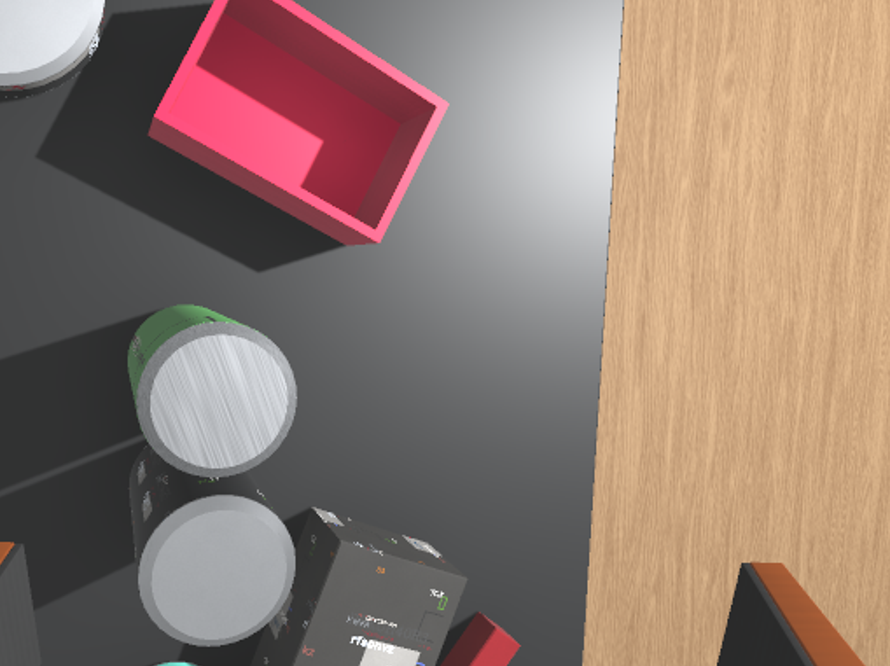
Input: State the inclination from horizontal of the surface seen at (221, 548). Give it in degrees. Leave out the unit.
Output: 0
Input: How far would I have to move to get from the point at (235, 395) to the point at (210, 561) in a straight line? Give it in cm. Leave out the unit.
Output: 6
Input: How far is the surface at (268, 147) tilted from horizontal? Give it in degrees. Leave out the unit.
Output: 0
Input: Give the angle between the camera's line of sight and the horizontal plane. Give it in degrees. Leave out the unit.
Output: 67
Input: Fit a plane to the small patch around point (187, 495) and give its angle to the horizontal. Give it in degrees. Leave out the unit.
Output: 89
